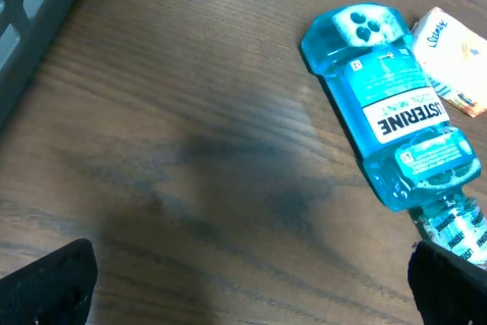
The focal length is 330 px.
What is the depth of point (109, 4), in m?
0.221
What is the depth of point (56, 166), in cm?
17.9
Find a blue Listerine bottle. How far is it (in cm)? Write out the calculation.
Position in the image: (421, 160)
Endpoints: (363, 164), (448, 118)
Span in pixels = sqrt((448 - 363)^2 + (164 - 118)^2) = 97 px
Physical span: about 5.7 cm
Distance = focal length * physical span / span in pixels = 330 * 5.7 / 97 = 19.4 cm
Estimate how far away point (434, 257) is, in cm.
8.2
